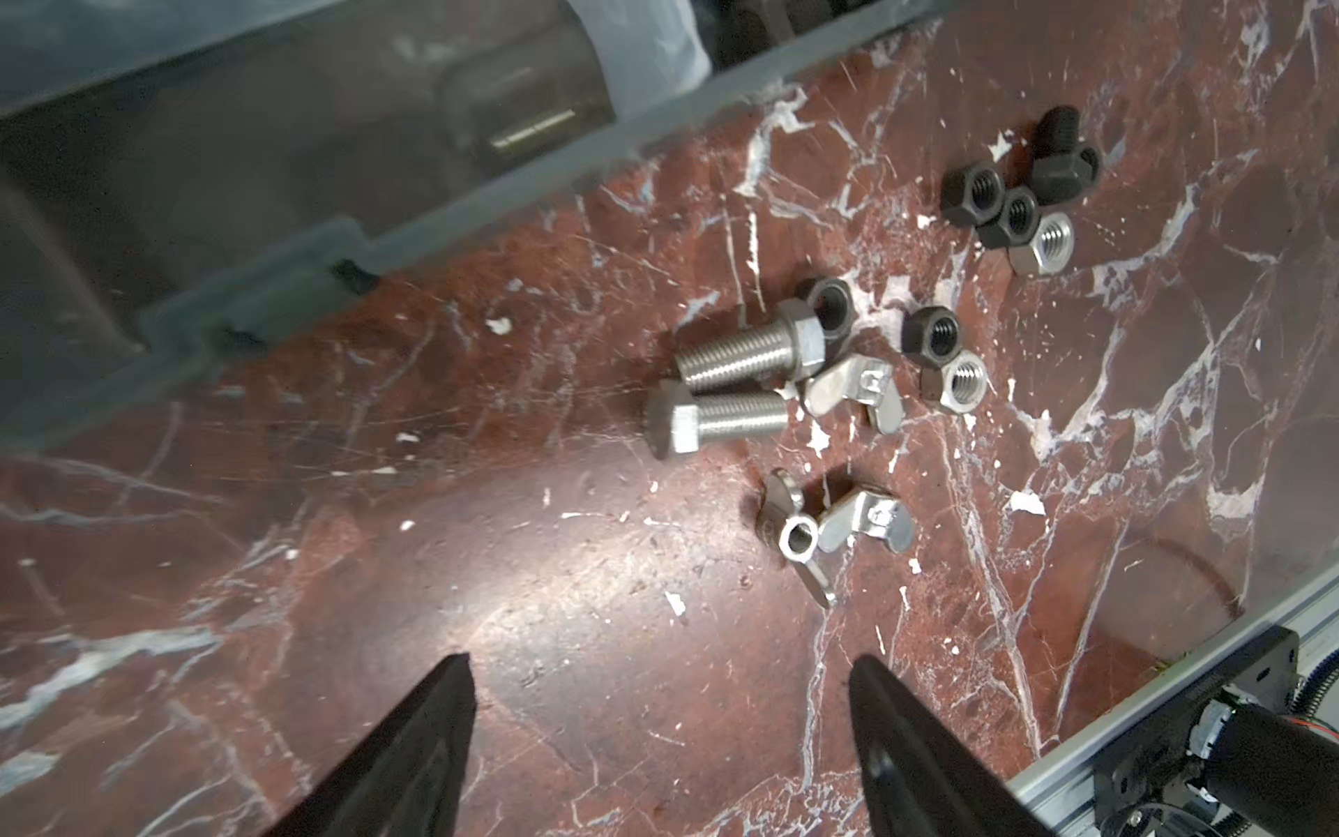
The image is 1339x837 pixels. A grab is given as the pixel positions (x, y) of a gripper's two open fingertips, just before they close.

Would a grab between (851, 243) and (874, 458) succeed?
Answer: No

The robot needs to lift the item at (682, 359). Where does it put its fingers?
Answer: [[711, 312], [736, 461]]

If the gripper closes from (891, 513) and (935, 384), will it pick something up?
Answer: No

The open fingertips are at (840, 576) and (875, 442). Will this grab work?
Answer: Yes

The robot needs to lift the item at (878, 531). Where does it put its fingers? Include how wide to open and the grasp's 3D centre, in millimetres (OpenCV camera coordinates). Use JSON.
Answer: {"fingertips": [[746, 591], [916, 466]], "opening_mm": 90, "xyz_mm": [69, 42, 192]}

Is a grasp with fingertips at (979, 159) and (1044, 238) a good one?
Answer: No

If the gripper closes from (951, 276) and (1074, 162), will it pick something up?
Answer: Yes

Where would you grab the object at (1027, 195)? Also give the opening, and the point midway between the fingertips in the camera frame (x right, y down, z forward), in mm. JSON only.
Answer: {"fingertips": [[984, 253], [1041, 148]], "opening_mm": 50, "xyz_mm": [148, -86, 200]}

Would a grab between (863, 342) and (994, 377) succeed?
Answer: No

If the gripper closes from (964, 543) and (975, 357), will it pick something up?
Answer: No

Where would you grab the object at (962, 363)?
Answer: [[937, 455], [939, 259]]

